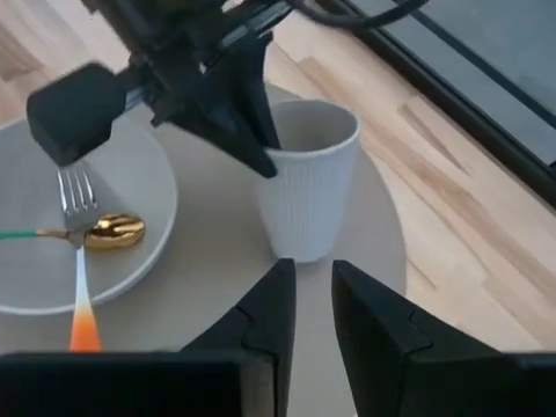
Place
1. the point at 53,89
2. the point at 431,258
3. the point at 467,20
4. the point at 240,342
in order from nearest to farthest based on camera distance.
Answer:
the point at 240,342 < the point at 53,89 < the point at 431,258 < the point at 467,20

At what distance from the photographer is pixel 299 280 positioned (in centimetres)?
31.0

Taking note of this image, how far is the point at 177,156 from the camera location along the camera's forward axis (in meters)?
0.348

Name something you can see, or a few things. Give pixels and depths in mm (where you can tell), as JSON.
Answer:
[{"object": "orange handle", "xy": [81, 324]}, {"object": "round grey mat", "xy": [207, 302], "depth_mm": 294}, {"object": "white ribbed cup", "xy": [306, 174], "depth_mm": 234}]

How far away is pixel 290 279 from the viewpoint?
0.090 metres

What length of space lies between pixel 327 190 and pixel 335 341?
0.407 feet

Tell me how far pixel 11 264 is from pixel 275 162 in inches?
7.82

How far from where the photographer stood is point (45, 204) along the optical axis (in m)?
0.299

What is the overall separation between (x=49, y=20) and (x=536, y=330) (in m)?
0.573

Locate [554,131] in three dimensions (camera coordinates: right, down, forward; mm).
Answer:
(1265, -352, 1697)

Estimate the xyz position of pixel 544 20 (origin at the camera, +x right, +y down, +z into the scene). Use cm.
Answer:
(145.2, -102.3, 201.9)

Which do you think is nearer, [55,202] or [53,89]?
[53,89]

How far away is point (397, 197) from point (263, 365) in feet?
1.108

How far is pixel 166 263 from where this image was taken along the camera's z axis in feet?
0.995

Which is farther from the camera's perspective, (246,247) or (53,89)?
(246,247)

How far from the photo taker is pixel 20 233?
27.7cm

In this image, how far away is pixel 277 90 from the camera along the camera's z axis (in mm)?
402

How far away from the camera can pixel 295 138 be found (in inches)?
10.70
